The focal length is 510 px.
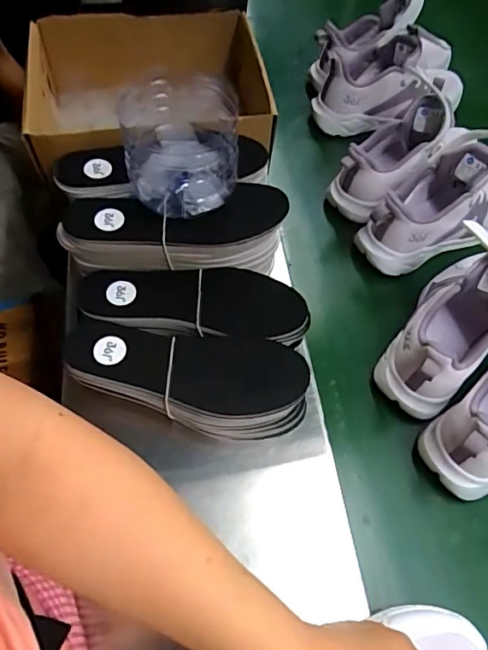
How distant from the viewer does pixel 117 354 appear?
44.6cm

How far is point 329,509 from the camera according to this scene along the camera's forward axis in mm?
461

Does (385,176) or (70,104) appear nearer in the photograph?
(385,176)

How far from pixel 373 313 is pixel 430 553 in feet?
0.84

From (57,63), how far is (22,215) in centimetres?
74.2

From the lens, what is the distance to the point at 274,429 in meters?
0.46

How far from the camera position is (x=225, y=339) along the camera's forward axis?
0.46m

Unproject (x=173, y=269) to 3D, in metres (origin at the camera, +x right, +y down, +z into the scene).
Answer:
(-0.069, -0.054, 0.497)

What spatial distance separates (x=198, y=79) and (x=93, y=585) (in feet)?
2.02

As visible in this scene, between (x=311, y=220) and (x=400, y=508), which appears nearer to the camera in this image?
(x=400, y=508)

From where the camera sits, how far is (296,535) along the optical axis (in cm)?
46.0

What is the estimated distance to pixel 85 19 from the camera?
606mm

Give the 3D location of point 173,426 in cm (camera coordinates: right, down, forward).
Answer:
(-6.4, 9.3, 47.4)

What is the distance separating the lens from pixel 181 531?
27.3cm

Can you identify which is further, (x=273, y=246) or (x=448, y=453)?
(x=273, y=246)

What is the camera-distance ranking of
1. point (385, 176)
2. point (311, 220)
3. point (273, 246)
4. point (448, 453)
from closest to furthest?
point (448, 453) < point (273, 246) < point (385, 176) < point (311, 220)

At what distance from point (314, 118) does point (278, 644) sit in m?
0.63

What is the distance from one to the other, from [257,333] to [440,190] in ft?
1.07

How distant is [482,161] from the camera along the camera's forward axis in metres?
0.55

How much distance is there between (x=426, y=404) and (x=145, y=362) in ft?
0.87

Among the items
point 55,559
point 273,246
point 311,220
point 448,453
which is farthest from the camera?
point 311,220

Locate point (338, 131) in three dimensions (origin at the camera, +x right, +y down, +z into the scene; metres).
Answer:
(0.132, -0.271, 0.707)

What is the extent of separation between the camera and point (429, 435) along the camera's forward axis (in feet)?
1.58
